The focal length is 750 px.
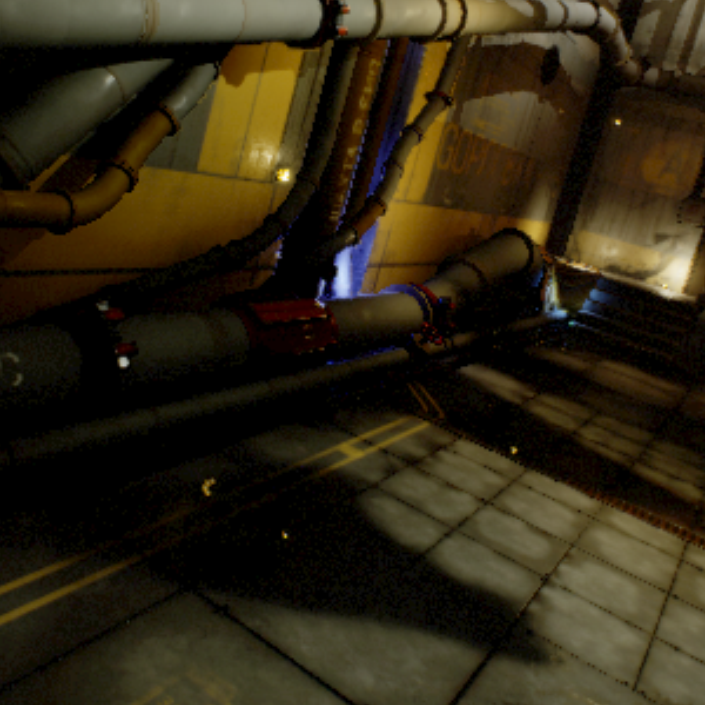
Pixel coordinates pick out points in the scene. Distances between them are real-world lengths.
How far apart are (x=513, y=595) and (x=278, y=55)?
580 centimetres

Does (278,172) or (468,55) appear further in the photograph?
(468,55)

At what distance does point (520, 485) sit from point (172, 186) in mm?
4439

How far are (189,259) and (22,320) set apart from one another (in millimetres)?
1990

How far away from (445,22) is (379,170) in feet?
10.8

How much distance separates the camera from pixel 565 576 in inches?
234

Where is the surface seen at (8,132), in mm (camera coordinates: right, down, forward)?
(-2376, -1529, 4927)

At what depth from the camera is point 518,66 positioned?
13.8 metres

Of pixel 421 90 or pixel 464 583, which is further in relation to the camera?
pixel 421 90

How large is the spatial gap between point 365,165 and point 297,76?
8.04 feet

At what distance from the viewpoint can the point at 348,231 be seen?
30.7ft

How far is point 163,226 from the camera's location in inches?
294

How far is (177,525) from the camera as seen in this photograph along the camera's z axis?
16.7ft

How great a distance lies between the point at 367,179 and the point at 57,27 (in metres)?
6.73

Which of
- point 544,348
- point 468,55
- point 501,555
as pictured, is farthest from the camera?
point 544,348

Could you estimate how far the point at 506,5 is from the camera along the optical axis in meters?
9.62

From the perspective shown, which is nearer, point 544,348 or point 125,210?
point 125,210

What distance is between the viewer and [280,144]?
8.56 meters

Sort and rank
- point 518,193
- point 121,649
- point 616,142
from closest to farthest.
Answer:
point 121,649, point 518,193, point 616,142

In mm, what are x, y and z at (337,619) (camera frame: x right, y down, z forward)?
(-100, 1509, 4668)

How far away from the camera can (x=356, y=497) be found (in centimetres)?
620

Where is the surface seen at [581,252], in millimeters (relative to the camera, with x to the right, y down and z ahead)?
(5831, -2679, 19274)

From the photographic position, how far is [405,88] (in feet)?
35.6
